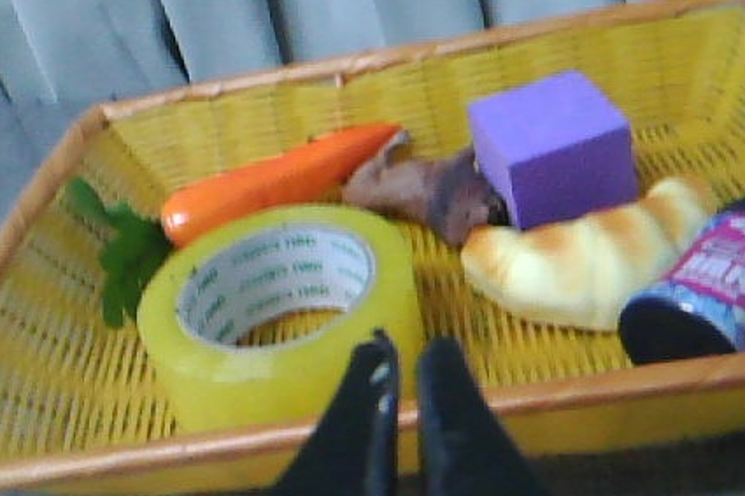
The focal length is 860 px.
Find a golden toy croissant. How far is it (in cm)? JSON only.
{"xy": [591, 263], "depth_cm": 33.5}
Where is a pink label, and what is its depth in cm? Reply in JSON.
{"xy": [730, 279], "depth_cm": 29.3}
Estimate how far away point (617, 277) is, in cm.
33.0
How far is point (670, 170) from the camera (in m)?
0.441
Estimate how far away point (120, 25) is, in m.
0.651
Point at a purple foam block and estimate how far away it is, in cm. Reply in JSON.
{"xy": [547, 148], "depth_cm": 37.6}
